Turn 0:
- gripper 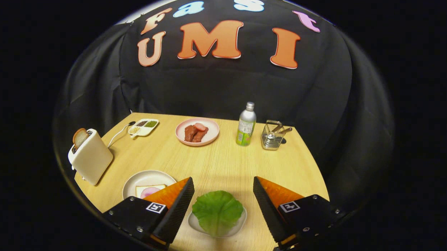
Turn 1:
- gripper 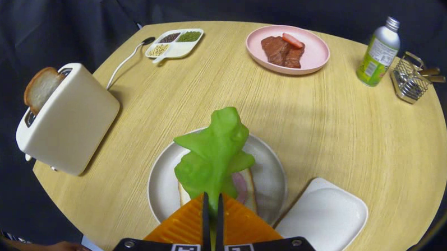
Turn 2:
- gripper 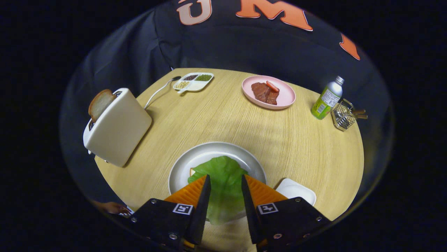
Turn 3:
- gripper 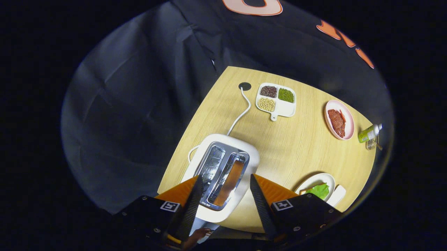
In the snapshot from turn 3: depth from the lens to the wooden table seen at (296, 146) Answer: It's about 332 millimetres away.
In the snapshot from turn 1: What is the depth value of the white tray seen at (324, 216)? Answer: The depth is 201 millimetres.
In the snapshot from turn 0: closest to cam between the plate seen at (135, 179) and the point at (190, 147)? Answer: The plate seen at (135, 179), it seems.
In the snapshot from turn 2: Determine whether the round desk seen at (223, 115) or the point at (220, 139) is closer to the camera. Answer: The point at (220, 139) is in front.
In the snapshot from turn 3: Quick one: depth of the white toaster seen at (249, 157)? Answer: Approximately 201 millimetres.
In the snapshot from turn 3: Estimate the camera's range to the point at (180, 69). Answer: Roughly 611 millimetres.
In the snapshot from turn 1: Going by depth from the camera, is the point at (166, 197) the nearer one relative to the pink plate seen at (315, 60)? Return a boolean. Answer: True
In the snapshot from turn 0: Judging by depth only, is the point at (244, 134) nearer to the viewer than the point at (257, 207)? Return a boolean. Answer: False
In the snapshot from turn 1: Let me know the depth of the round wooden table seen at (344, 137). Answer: 264 millimetres, roughly.
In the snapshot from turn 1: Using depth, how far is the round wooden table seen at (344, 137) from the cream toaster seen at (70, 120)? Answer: I'd say 474 millimetres.
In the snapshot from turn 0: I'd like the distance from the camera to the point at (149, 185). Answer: It's 255 millimetres away.
